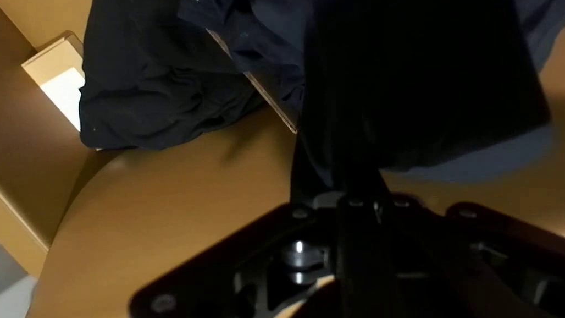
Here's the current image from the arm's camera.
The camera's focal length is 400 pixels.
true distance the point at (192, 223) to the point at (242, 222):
9.6 cm.
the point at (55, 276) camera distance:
68.5 cm.
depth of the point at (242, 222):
52.6 cm.
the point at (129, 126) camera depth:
72.4 cm.
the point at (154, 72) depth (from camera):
65.7 cm.
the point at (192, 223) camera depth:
58.2 cm.
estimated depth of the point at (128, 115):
70.4 cm.
